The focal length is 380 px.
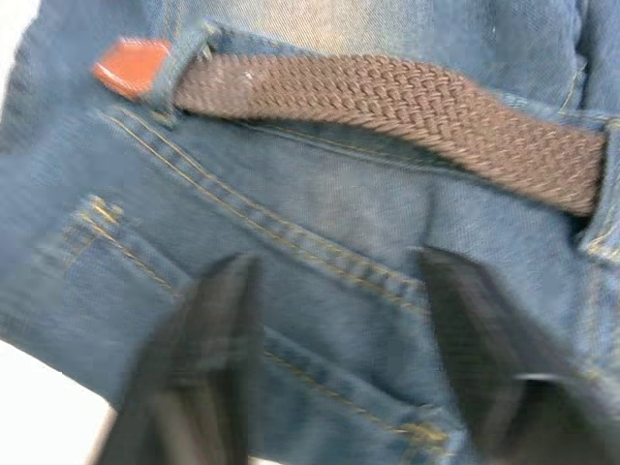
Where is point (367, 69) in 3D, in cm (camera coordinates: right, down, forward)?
(2.0, -5.2, 12.2)

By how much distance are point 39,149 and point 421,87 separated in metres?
0.142

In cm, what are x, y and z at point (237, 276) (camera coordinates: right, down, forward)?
(-1.5, 1.0, 8.1)

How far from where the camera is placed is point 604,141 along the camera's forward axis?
4.45 inches

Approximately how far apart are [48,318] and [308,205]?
3.80 inches

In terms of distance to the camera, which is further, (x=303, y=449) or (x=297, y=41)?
(x=297, y=41)

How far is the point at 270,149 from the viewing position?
0.453ft

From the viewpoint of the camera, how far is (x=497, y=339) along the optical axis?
2.47 inches

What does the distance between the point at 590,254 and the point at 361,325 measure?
0.070 metres

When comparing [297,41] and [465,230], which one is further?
[297,41]

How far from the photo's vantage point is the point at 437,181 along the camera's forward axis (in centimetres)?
12.3

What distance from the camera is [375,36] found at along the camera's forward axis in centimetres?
15.8

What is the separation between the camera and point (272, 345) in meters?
0.115

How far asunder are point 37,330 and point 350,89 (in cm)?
13.3

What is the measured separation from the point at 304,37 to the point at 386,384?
0.460 ft

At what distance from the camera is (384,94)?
119mm

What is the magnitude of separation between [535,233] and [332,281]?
6.4cm

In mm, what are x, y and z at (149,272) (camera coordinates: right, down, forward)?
(-53, 14, 129)

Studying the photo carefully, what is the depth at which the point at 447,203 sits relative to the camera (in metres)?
0.119

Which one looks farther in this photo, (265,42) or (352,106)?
(265,42)

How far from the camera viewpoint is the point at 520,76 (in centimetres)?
12.8
